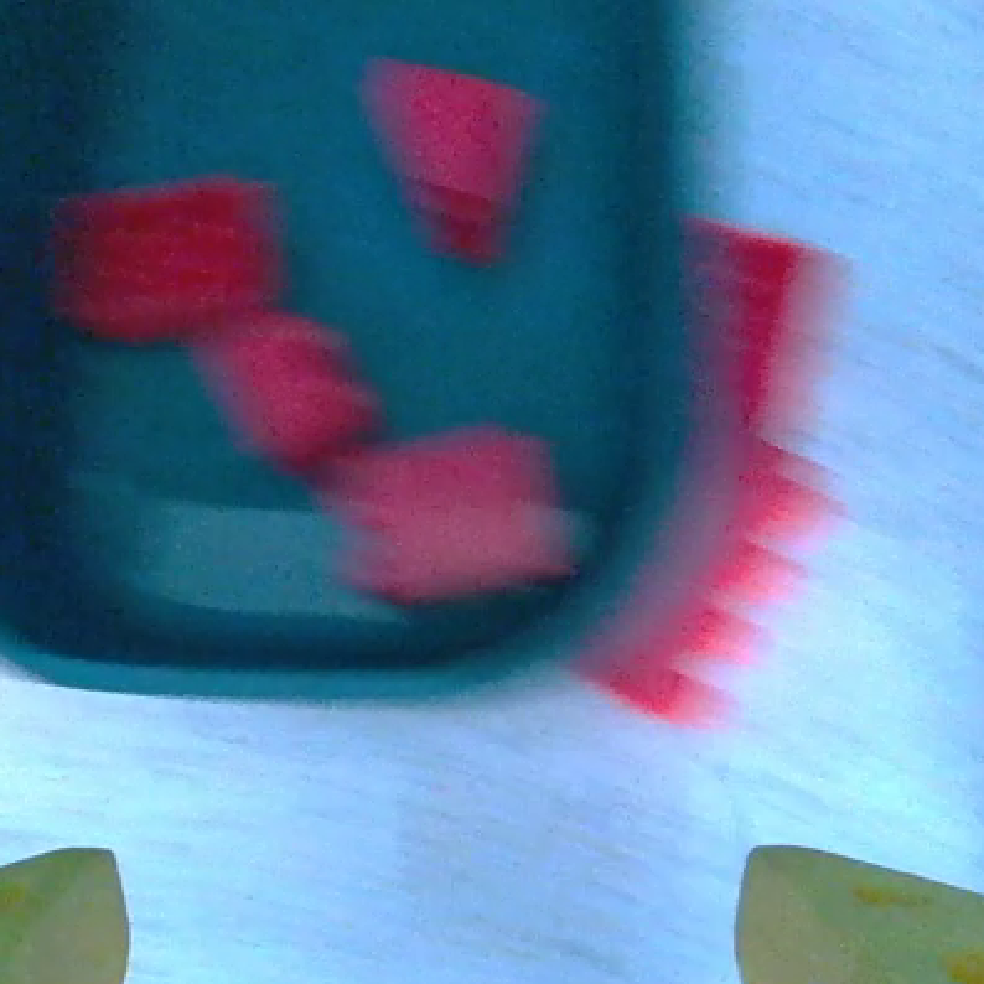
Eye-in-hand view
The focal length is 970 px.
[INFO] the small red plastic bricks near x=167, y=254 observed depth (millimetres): 246
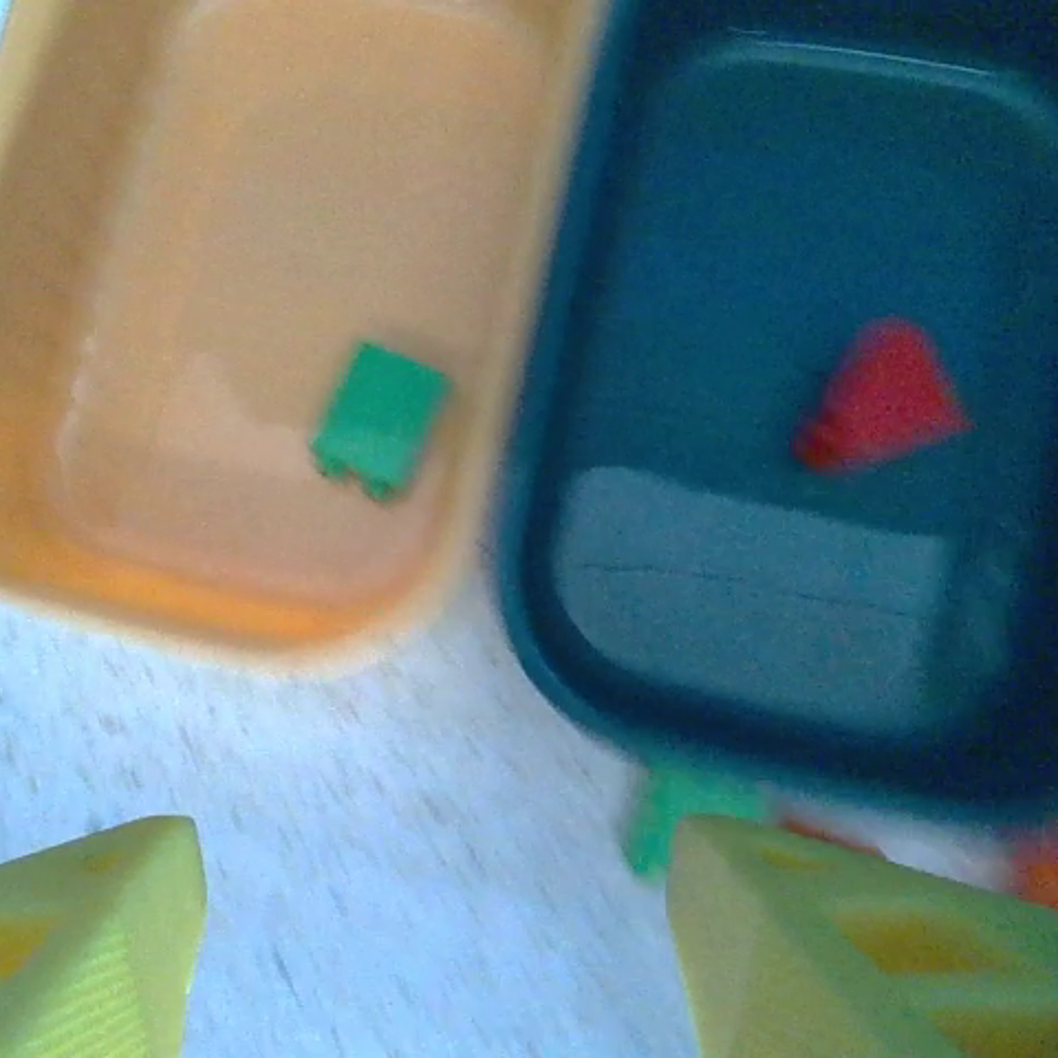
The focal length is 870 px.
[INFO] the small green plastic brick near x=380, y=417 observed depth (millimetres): 262
